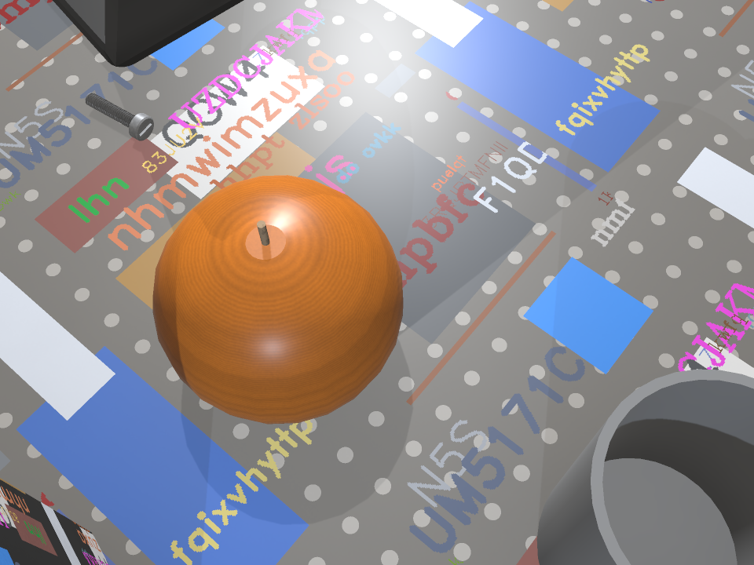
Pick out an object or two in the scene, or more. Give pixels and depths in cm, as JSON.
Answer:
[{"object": "bolt", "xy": [134, 122], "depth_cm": 34.9}]

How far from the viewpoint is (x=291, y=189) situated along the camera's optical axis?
0.853ft

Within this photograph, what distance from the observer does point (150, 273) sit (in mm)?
328

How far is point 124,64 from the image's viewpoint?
0.37m

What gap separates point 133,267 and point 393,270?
0.12m

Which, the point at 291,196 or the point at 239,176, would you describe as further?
the point at 239,176

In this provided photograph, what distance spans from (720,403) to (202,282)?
0.15 m

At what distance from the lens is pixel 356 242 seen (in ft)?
0.83

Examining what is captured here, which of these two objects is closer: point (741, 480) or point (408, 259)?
point (741, 480)

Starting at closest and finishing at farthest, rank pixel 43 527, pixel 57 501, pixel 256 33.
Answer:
1. pixel 43 527
2. pixel 57 501
3. pixel 256 33

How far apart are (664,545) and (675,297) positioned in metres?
0.10

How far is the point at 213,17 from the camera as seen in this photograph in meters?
0.39

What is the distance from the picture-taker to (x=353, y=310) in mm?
247

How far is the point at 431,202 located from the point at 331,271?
0.11 m

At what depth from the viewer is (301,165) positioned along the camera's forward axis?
35.2cm

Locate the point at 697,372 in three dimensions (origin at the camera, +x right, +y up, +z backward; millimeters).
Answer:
(86, -24, -220)

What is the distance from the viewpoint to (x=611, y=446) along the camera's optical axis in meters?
0.27

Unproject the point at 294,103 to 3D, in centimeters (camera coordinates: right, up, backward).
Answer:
(-3.7, 8.0, -36.7)
